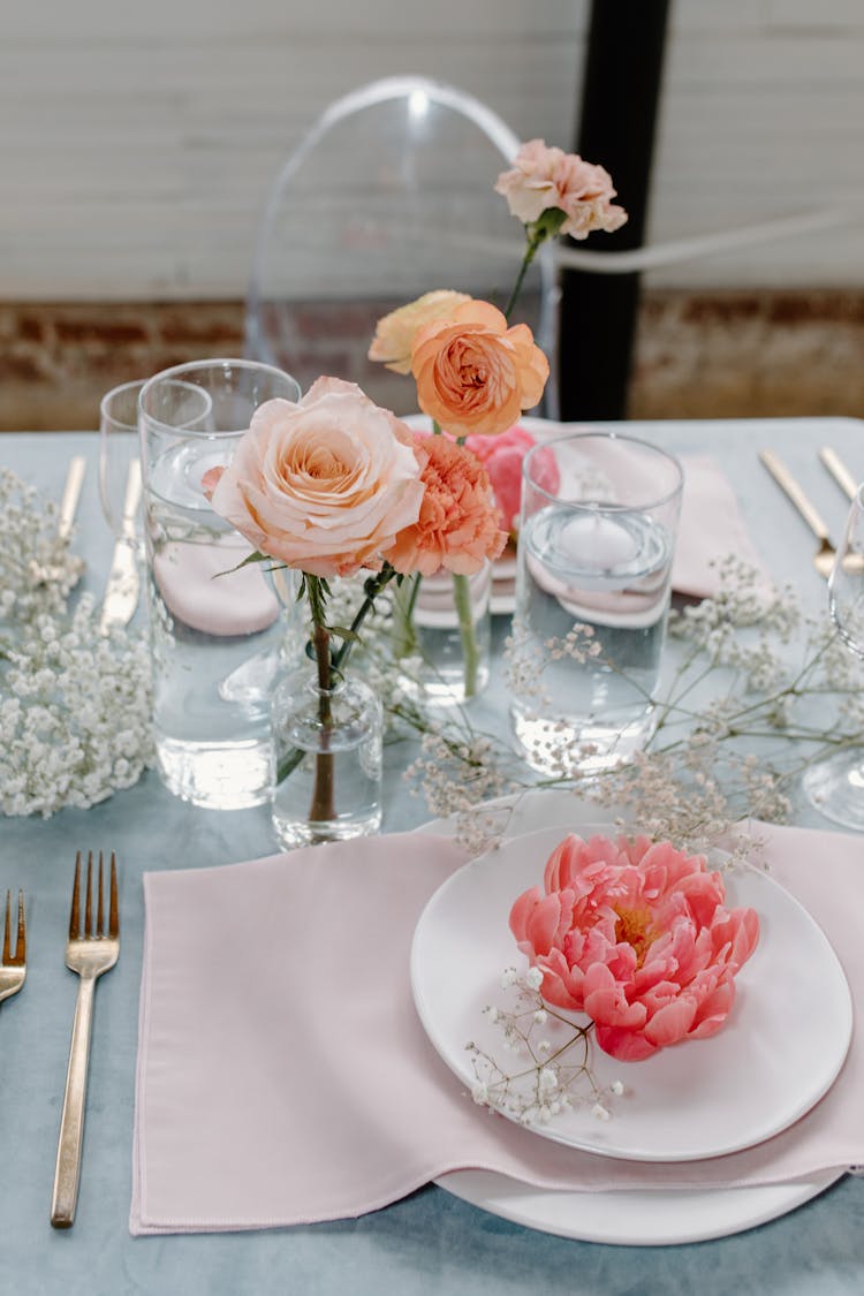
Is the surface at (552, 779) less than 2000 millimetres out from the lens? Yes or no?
Yes.
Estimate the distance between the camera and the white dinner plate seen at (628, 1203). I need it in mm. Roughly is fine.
820
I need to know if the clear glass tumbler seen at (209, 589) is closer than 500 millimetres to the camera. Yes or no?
No.
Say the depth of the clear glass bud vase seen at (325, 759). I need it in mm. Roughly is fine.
968
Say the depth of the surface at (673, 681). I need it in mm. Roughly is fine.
1118
